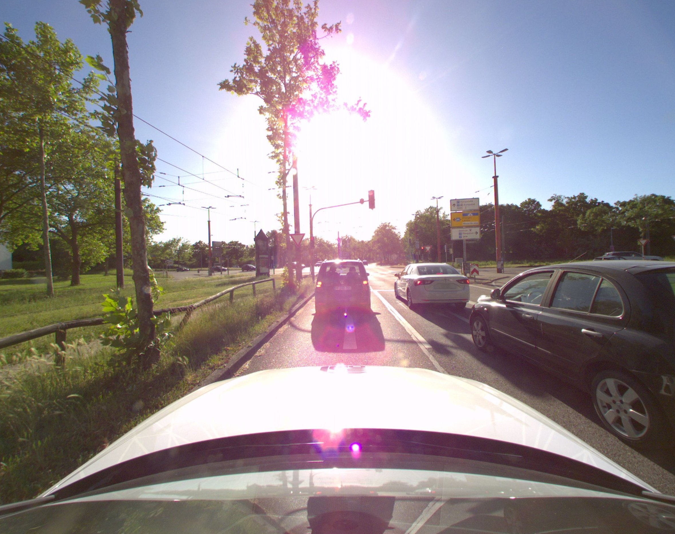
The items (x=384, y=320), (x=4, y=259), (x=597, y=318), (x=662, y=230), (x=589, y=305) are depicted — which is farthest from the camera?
(x=662, y=230)

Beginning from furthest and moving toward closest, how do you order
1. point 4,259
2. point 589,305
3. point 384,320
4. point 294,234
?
point 4,259 > point 294,234 > point 384,320 > point 589,305

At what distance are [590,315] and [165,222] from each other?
120 feet

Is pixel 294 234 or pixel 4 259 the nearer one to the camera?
pixel 294 234

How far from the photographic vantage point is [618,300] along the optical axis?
8.11ft

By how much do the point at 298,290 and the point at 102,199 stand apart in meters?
24.0

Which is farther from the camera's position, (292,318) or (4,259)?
(4,259)

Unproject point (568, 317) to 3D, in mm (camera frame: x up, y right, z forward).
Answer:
(-517, 2399, 2875)

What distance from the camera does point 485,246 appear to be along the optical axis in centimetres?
6477

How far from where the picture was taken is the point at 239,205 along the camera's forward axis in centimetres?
2228

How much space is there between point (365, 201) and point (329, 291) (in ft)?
34.6

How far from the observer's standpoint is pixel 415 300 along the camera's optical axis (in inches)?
335

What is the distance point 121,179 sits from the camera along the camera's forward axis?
3.70 metres

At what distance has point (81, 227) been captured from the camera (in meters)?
26.8

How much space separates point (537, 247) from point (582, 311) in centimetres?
7204

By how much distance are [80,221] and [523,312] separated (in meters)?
39.9

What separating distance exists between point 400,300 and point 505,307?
6810mm

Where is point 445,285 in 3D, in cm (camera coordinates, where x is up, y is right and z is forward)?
(-55, 321, 819)

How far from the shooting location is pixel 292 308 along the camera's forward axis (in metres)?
8.58

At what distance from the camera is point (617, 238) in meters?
55.5

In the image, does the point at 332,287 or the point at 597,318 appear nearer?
the point at 597,318

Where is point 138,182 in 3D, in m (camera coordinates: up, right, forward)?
(1.10, -2.63, 3.64)

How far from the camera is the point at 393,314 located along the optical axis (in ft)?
26.0
